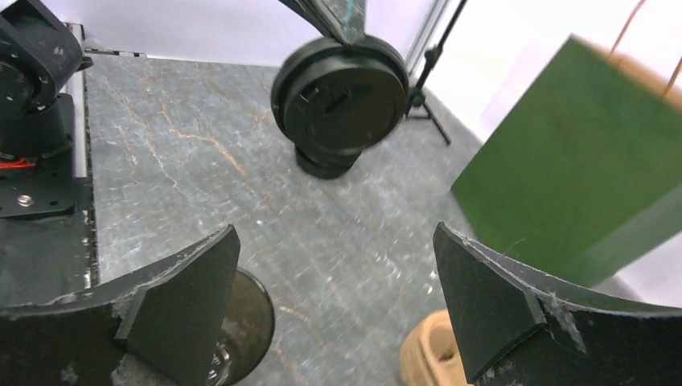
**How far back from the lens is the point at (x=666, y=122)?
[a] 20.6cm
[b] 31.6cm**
b

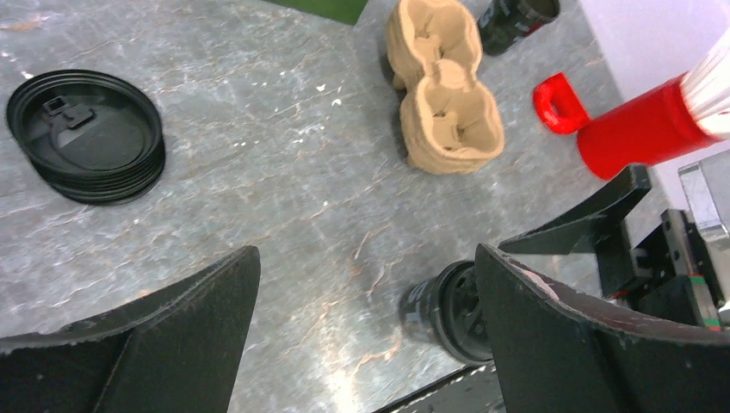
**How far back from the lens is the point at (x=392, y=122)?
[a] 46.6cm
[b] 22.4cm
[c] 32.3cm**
a

